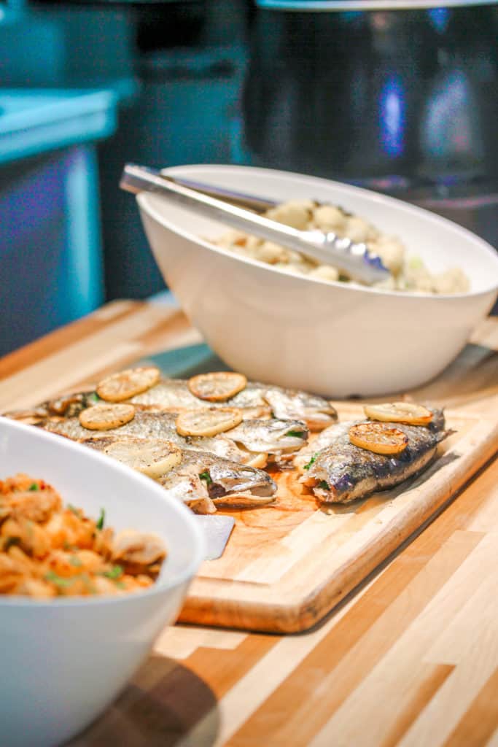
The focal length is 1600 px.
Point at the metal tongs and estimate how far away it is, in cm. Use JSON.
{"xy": [258, 224], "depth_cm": 146.4}
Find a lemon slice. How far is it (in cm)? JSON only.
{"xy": [146, 456], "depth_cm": 122.9}
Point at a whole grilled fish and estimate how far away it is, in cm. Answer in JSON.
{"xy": [184, 399], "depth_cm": 139.3}
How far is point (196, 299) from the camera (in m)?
1.491
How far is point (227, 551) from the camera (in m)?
1.166
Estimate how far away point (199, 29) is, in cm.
202.7
